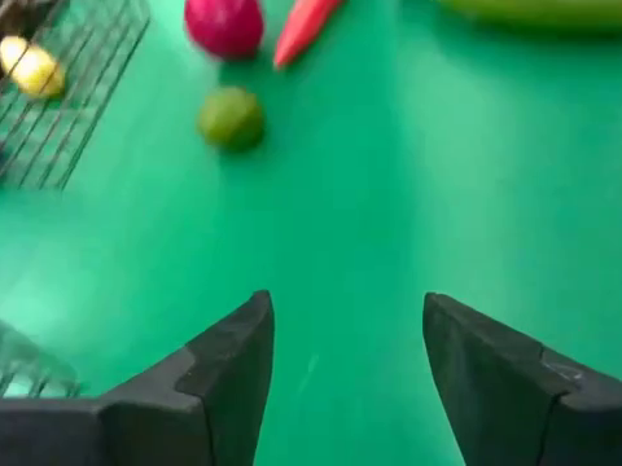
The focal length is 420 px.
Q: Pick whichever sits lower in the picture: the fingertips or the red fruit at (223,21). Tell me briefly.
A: The fingertips are lower in the picture.
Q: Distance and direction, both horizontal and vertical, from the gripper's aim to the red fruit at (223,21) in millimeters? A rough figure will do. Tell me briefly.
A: 85mm left and 106mm up, roughly.
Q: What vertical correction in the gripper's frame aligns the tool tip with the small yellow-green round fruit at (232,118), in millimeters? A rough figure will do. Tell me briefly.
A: Go 32mm up.
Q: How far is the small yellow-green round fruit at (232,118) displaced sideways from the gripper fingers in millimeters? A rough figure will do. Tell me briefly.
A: 70mm left.
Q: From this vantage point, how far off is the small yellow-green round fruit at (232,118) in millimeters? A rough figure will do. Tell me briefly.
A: Close to 310mm.
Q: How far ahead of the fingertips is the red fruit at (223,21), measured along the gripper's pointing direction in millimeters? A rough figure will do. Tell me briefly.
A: 292mm in the pointing direction.
